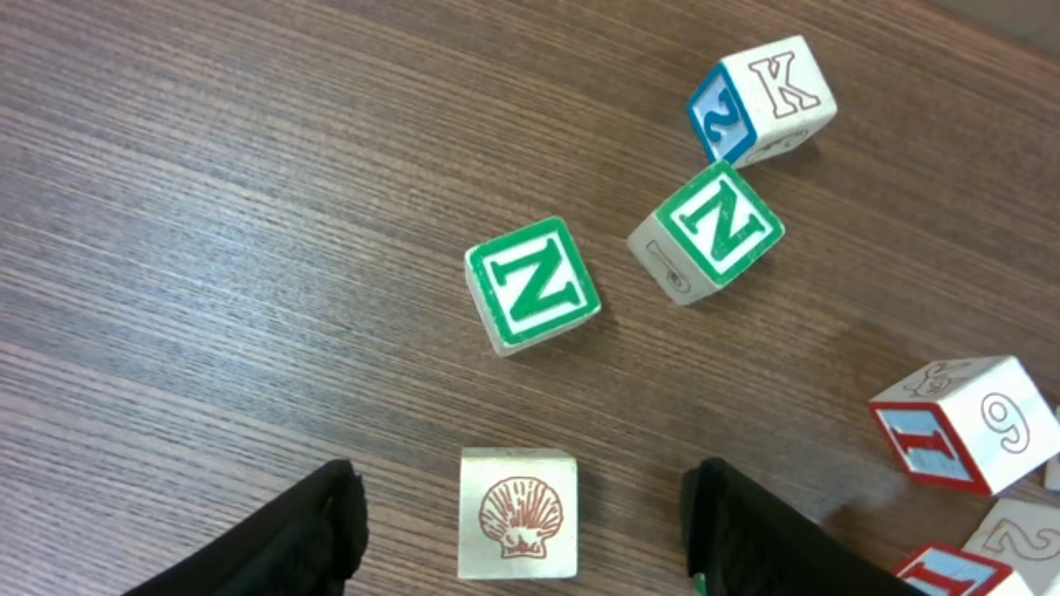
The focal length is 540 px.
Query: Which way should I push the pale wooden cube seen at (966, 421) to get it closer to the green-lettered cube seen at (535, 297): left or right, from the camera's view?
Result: left
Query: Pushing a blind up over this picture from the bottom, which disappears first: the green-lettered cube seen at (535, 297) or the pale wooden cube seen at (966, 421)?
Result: the pale wooden cube
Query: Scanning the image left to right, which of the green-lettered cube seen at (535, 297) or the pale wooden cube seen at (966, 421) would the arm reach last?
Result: the pale wooden cube
